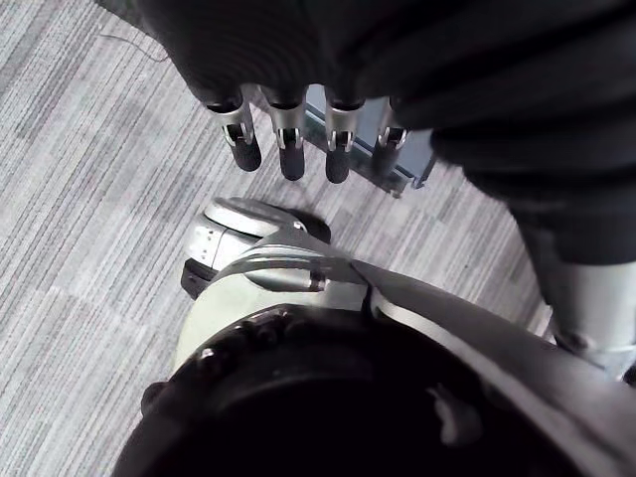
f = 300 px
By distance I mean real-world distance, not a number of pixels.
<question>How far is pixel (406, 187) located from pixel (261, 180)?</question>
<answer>About 28.7 cm</answer>
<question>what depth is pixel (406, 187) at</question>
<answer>About 61.1 cm</answer>
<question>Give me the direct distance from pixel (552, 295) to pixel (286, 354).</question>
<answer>About 8.1 cm</answer>
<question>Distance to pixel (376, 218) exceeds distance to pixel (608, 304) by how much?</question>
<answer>About 52.7 cm</answer>
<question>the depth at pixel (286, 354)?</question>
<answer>About 10.3 cm</answer>
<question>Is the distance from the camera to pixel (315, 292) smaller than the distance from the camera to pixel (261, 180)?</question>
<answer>Yes</answer>
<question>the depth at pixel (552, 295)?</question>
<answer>About 8.4 cm</answer>
